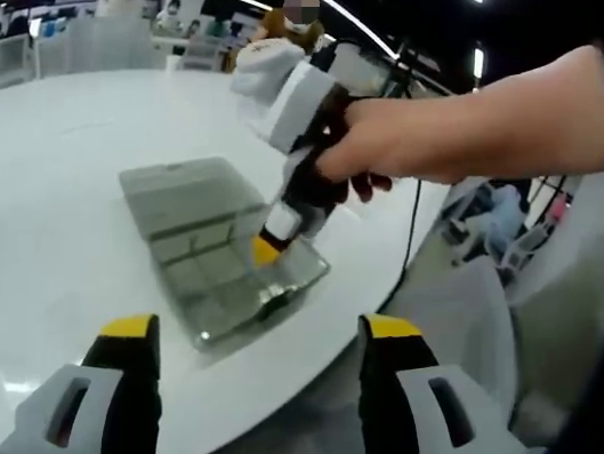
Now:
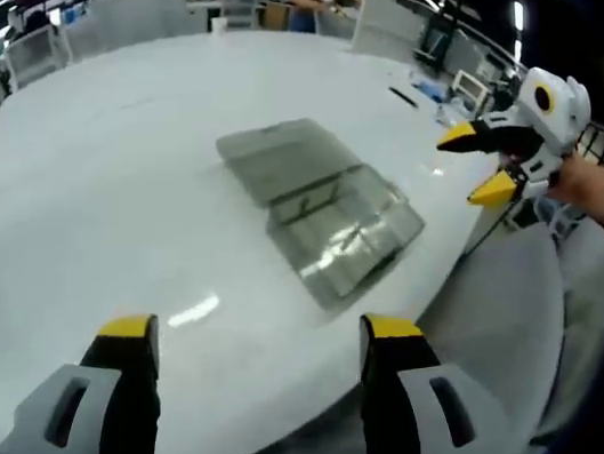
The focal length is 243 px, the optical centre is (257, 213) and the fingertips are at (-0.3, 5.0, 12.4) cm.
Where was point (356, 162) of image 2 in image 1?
[258, 203]
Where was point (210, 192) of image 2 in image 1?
[111, 224]
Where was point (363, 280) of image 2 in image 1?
[246, 324]
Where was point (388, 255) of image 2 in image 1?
[280, 298]
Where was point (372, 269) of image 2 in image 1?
[260, 313]
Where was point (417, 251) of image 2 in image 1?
[322, 293]
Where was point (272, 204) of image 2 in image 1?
[151, 240]
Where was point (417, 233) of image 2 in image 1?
[320, 276]
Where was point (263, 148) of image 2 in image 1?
[165, 184]
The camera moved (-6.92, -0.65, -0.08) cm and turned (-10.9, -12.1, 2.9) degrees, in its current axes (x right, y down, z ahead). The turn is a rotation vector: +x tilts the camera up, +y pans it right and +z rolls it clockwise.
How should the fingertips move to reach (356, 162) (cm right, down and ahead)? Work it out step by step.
In image 1: (258, 203)
Lens distortion: too large to triangulate
Depth by eye ≈ 30.7 cm
Right of the camera ≈ 13.5 cm
Down from the camera ≈ -6.8 cm
Offset = (right, down, depth) − fingertips = (13.5, -6.8, 30.7) − (-0.3, 5.0, 12.4) = (13.8, -11.8, 18.3) cm
If I closed now, would that point be between the fingertips? no
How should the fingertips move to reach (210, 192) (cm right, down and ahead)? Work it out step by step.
In image 1: (111, 224)
Lens distortion: too large to triangulate
Depth by eye ≈ 29.4 cm
Right of the camera = (x − centre x) × depth / focal length = (210 − 257) × 29.4 / 243 = -5.7 cm
Down from the camera = (y − centre y) × depth / focal length = (192 − 213) × 29.4 / 243 = -2.5 cm
Offset = (right, down, depth) − fingertips = (-5.7, -2.5, 29.4) − (-0.3, 5.0, 12.4) = (-5.4, -7.5, 17.0) cm
If I closed now, would that point be between the fingertips? no
